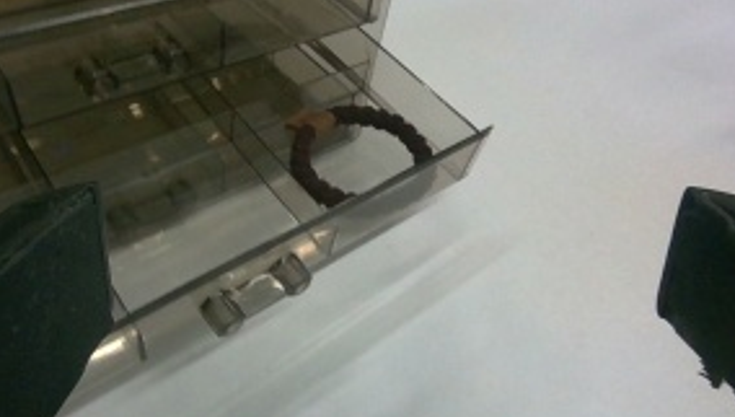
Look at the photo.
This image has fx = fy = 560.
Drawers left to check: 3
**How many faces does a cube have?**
Six faces

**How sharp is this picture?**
It's a bit soft and grainy, without much fine detail.

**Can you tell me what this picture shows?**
An open see-through drawer holds a dark, braided-looking ring, with a white surface below and dark gripper fingers at the edges of the view.

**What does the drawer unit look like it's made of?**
It looks like it's made of clear, slightly smoky plastic.

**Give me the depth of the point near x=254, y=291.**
0.171 m.

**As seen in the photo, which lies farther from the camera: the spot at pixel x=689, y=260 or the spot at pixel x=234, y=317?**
The spot at pixel x=234, y=317.

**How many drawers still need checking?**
3 drawers

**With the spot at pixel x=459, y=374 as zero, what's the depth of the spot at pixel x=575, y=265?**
0.049 m.

